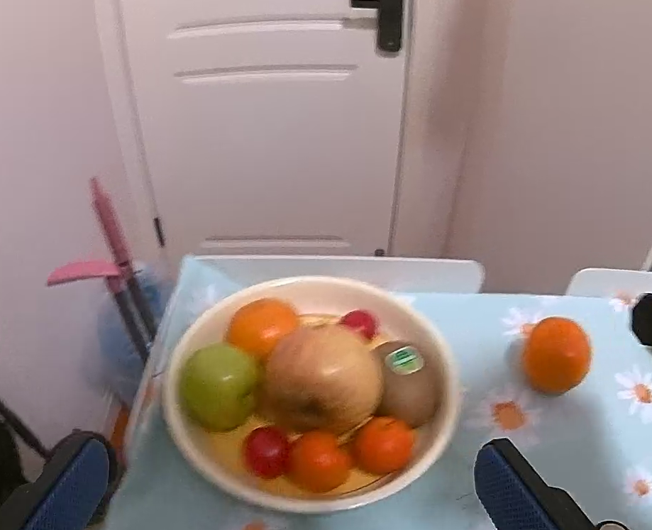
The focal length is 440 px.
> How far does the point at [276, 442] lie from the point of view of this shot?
Estimated at 243 mm.
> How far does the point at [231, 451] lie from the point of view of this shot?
Estimated at 262 mm.
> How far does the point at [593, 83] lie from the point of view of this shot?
Estimated at 560 mm.
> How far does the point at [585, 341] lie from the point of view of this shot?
Estimated at 298 mm.
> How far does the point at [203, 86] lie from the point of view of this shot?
Estimated at 1087 mm.
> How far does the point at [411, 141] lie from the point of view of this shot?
Estimated at 1200 mm.
